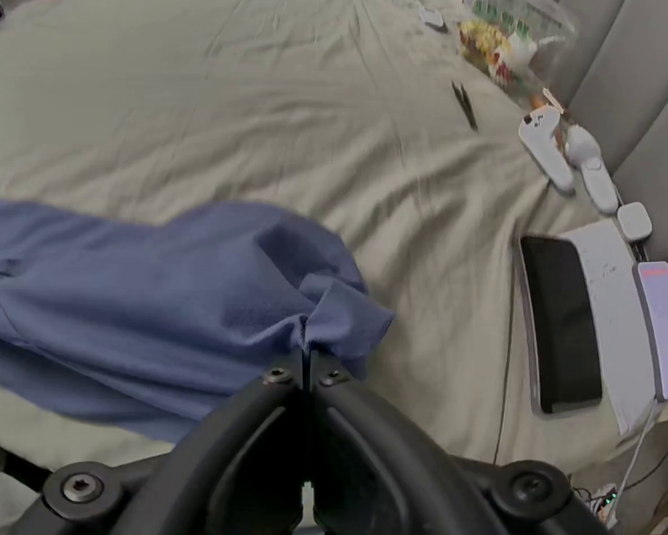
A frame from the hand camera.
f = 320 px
Q1. Is pixel x=361, y=468 in excess of 5cm from the lens?
A1. Yes.

Q2. what is distance of pixel x=80, y=359 to the camera
A2. 15.1cm.

Q3. Measure how far pixel x=489, y=171 and pixel x=529, y=440 are from each other.
A3. 26.2cm.

Q4. Could you figure out which of pixel x=529, y=440 and pixel x=489, y=171 is farther away?
A4. Pixel x=489, y=171.

Q5. If I'm looking through this camera, how far away is pixel x=321, y=4?
A5. 51.8cm.

Q6. From the camera, how far is pixel x=59, y=226?
A6. 19.2cm.

Q7. Pixel x=536, y=382 — depth?
A7. 20.9cm.

